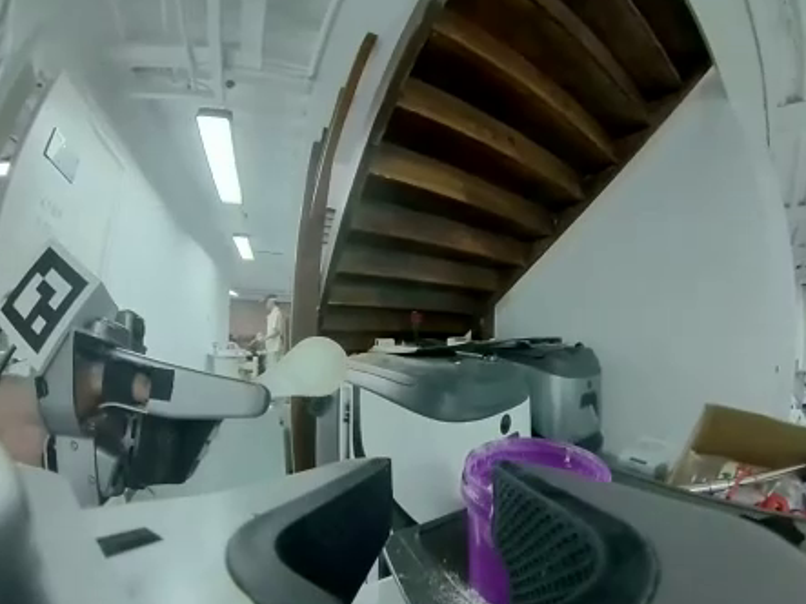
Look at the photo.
From where the picture was taken, the tub at column 484, row 552 is about 0.250 m away.
The distance of the spoon at column 306, row 366 from the tub at column 484, row 552 is about 0.269 m.
